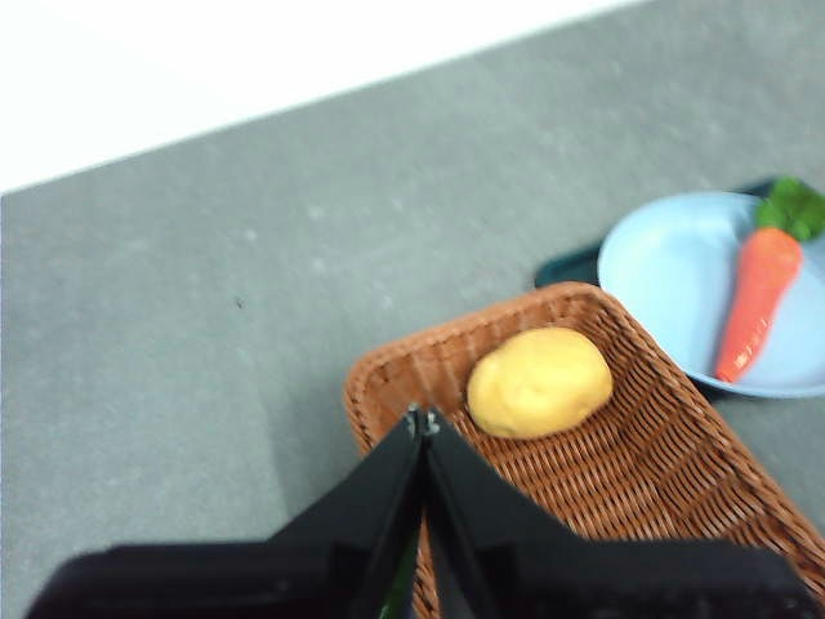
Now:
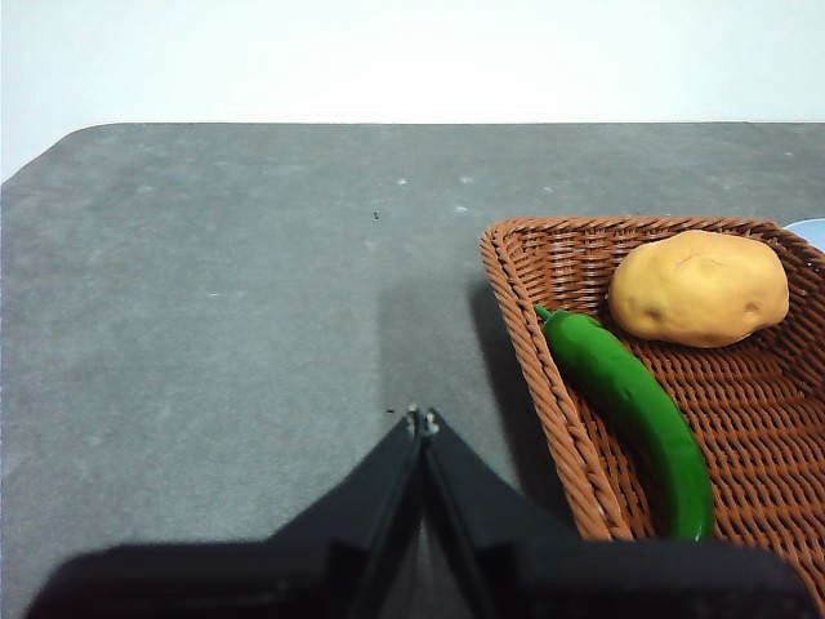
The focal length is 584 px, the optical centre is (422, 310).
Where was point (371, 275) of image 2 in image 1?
[256, 399]
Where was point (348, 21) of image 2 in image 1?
[126, 41]
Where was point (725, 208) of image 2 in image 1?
[562, 183]
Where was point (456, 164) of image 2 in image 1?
[300, 186]
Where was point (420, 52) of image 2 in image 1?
[220, 49]
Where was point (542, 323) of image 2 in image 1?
hidden
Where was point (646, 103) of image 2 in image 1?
[473, 30]
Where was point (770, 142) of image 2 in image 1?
[599, 52]
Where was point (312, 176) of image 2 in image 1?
[156, 254]
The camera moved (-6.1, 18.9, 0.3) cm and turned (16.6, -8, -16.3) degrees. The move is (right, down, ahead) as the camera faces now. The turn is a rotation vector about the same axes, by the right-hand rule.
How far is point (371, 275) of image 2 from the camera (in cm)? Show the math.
Match in image 1: (256, 399)
Lens distortion: small
Without the rotation = (256, 399) rotated by (-16.6, 8, 16.3) degrees = (288, 534)
Parallax in y = 534 − 275 = 259 px
Pixels from centre = 534 − 310 = 224 px
Depth = (focal length × move down − pixels from centre × move ahead) / parallax = (584 × 18.9 − 224 × 0.3) / 259 = (11037.6 − 67.2) / 259 = 10970.4 / 259 = 42.4 cm
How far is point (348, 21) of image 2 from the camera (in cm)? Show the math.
Match in image 1: (126, 41)
Lens distortion: small
Without the rotation = (126, 41) rotated by (-16.6, 8, 16.3) degrees = (296, 183)
Parallax in y = 183 − 21 = 162 px
Pixels from centre = 183 − 310 = -127 px
Depth = (focal length × move down − pixels from centre × move ahead) / parallax = (584 × 18.9 − (-127) × 0.3) / 162 = (11037.6 − (-38.1)) / 162 = 11075.7 / 162 = 68.4 cm
